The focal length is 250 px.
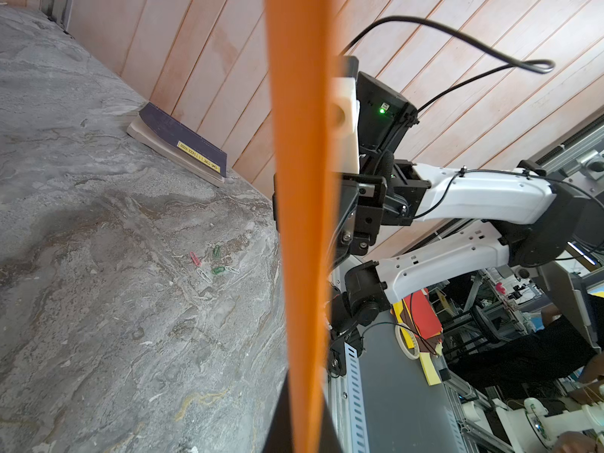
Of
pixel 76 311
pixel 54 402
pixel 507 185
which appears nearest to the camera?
pixel 54 402

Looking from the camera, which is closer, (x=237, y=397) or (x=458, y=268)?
(x=237, y=397)

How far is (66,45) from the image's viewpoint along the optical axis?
47.2 centimetres

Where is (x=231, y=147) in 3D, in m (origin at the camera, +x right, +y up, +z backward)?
(-0.182, 0.189, -0.659)

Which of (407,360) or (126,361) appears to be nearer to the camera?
(126,361)

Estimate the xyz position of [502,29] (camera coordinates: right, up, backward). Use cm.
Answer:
(40.3, 37.1, -52.0)

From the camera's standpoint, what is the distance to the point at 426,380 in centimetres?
65.1

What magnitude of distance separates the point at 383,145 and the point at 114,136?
430 mm

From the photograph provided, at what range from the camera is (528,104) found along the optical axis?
1.904 ft

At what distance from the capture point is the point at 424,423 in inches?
21.33

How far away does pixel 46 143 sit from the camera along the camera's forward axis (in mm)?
337

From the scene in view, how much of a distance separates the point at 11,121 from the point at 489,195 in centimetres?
61.8

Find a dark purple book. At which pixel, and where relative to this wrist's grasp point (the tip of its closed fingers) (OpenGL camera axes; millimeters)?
[184, 142], offset (-235, 209, -418)

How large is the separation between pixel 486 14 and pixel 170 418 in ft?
2.634

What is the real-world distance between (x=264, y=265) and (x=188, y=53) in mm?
465

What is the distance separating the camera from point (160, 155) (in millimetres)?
468

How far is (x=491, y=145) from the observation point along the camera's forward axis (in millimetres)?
628

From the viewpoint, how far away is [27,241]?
0.262 metres
